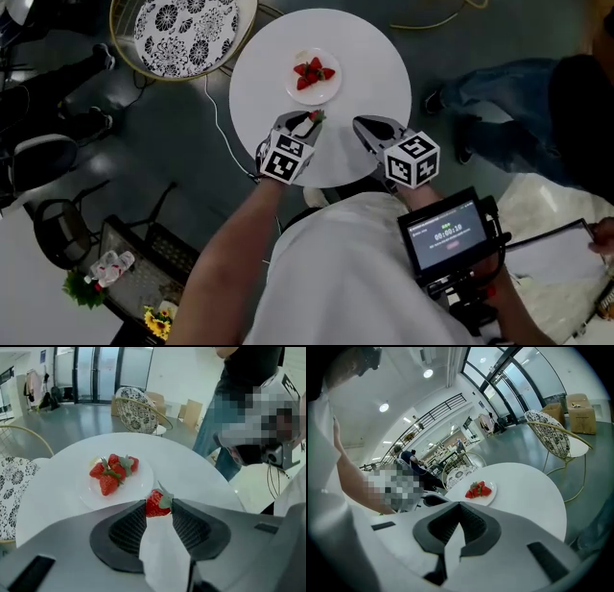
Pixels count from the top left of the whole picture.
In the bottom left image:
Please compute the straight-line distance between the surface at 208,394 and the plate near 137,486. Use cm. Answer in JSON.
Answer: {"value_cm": 400}
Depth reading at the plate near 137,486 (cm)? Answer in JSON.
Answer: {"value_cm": 19}
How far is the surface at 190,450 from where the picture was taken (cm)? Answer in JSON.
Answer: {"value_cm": 33}
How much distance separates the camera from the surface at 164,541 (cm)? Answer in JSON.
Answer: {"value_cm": 13}
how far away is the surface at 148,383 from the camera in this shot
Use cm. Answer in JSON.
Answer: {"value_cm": 222}
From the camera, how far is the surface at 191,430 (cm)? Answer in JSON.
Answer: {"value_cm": 266}
